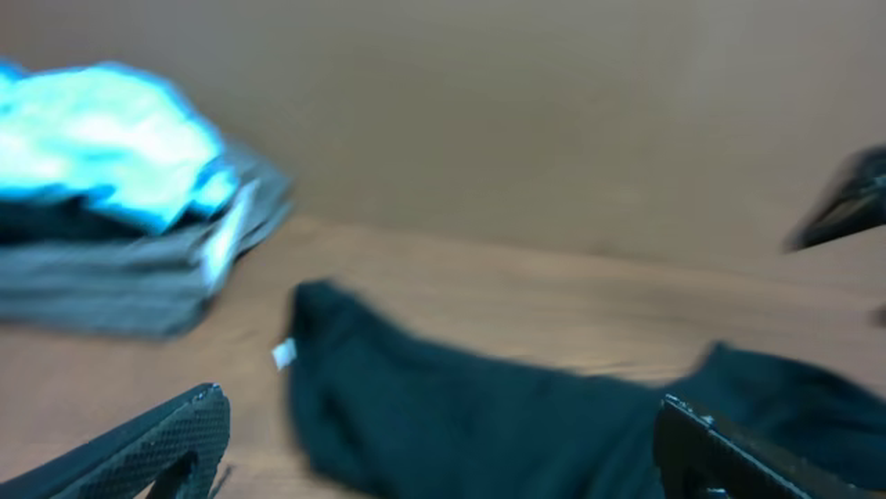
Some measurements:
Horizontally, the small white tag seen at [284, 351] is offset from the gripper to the left.
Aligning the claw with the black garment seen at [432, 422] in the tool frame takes 0.3 inches to the left and 6.9 inches down.
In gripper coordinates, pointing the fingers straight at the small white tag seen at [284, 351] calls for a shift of 5.2 inches to the left and 6.5 inches down.
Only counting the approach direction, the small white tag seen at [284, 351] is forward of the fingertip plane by 8.8 inches.
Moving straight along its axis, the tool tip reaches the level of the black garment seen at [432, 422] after 6.3 inches.
